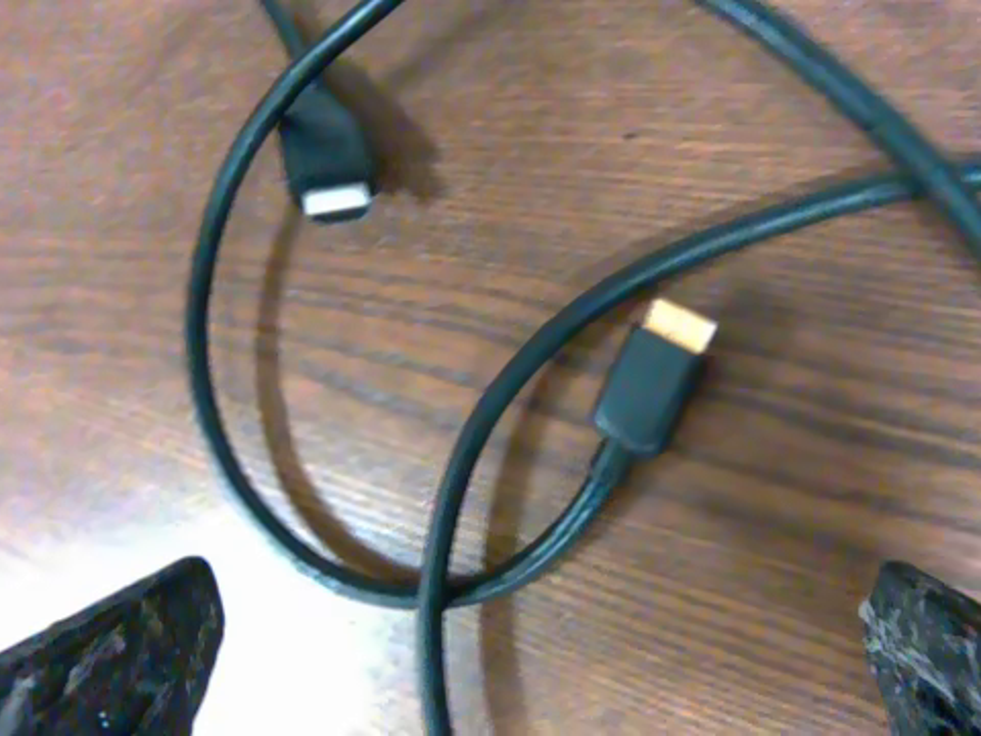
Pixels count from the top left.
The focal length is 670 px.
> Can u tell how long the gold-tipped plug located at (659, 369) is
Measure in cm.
2.8 cm
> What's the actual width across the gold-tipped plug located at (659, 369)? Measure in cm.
1.5 cm
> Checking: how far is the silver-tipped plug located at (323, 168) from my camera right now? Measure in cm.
15.5 cm
